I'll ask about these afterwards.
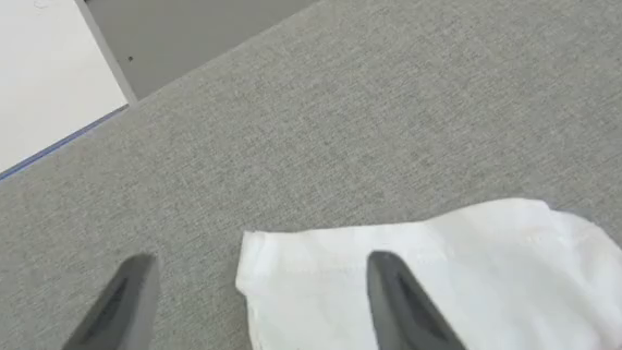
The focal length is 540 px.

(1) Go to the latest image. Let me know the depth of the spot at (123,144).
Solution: The spot at (123,144) sits about 24.5 centimetres away.
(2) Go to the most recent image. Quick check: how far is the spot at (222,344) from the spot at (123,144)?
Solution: Approximately 10.9 centimetres.
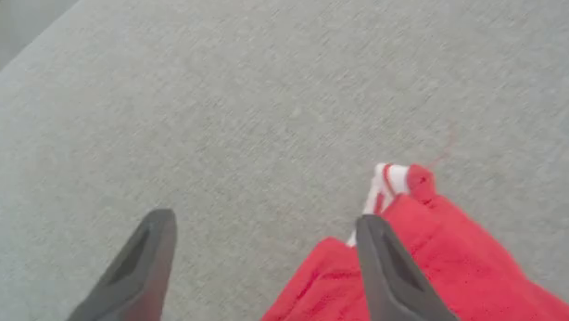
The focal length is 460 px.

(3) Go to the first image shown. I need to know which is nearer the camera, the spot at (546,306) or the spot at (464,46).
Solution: The spot at (546,306) is the nearer one.
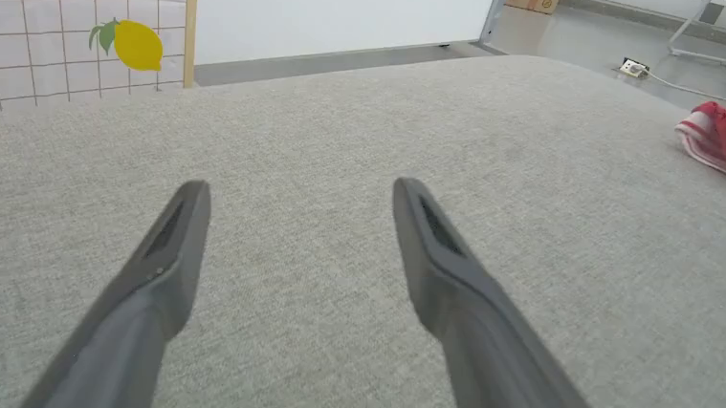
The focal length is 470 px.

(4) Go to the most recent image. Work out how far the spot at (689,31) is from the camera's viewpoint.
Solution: The depth is 301.0 centimetres.
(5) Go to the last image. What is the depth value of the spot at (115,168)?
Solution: 19.6 centimetres from the camera.
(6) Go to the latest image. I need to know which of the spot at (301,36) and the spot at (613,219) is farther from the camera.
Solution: The spot at (301,36) sits farther back.
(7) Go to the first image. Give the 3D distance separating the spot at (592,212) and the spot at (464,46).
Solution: I'd say 8.8 centimetres.
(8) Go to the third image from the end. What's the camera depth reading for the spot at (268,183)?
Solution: Around 22.4 centimetres.
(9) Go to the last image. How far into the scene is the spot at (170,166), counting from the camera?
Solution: Somewhere near 20.6 centimetres.
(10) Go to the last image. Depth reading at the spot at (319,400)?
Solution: 13.5 centimetres or so.
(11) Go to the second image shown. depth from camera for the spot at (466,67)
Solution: The spot at (466,67) sits about 24.9 centimetres away.
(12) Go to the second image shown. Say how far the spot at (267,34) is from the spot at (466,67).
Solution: Looks like 12.2 centimetres.
